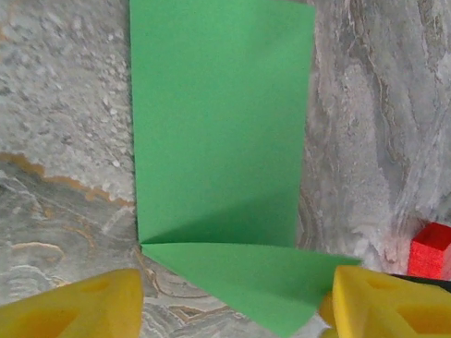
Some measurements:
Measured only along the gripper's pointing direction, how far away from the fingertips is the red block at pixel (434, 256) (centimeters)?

Roughly 21.9 centimeters.

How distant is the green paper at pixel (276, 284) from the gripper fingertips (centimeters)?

approx 9.1 centimeters

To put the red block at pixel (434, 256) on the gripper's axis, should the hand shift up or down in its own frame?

Move the gripper down.

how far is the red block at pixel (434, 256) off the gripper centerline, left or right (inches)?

I'd say 8.1 inches right.

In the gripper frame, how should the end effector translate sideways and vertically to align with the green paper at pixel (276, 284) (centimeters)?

Move 2.0 centimeters right and 6.3 centimeters down.

